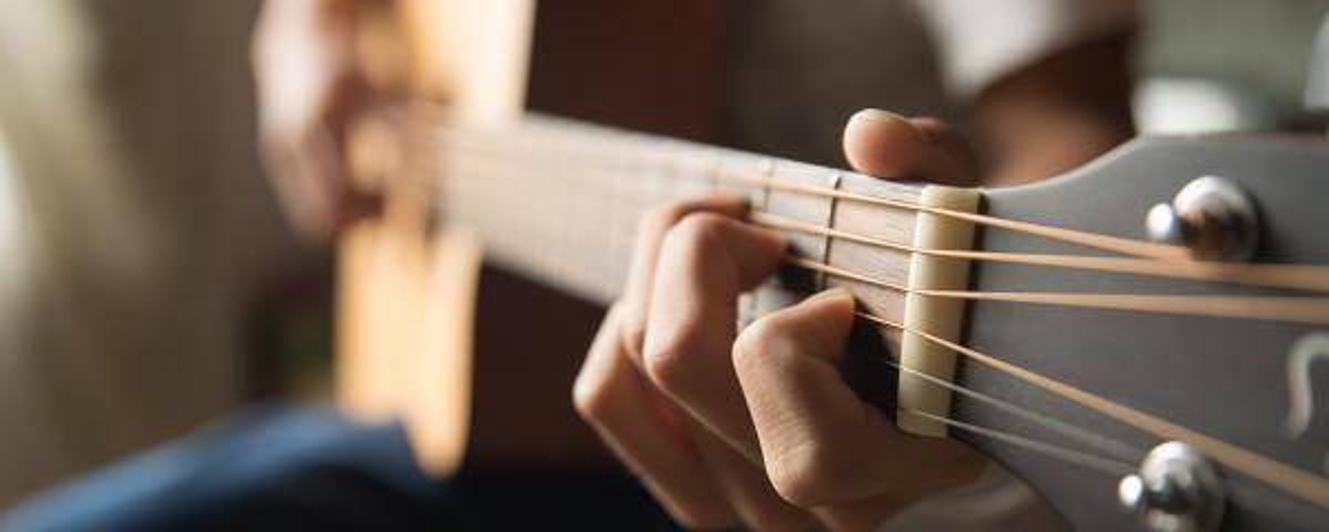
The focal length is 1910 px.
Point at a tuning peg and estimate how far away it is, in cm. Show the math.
Pixel: (1208, 220)
Opposite edges: (1146, 216), (1259, 227)
Size in pixels = sqrt((1259 - 1146)^2 + (227 - 216)^2) = 114 px
Actual size: about 1.6 cm
Distance from the camera = focal length * actual size / size in pixels = 1910 * 1.6 / 114 = 26.8 cm
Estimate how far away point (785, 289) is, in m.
0.37
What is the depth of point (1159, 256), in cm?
28.0
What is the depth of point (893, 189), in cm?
32.2
